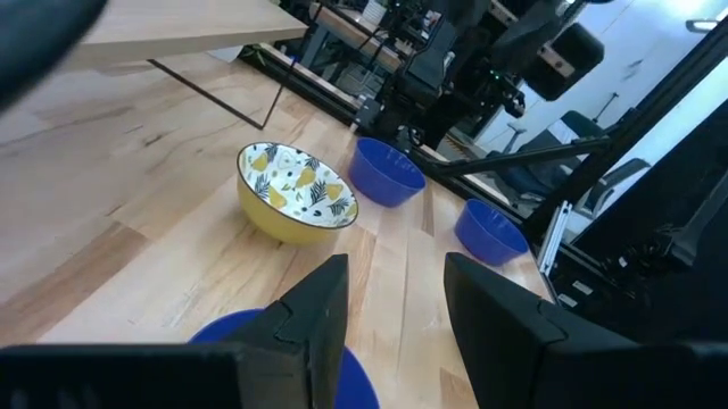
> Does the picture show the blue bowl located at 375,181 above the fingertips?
yes
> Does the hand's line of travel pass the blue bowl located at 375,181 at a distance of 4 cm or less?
no
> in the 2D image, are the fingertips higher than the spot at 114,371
yes
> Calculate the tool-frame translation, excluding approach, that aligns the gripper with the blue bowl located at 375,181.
1 mm right, then 81 mm down
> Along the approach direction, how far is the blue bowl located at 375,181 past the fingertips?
roughly 388 mm
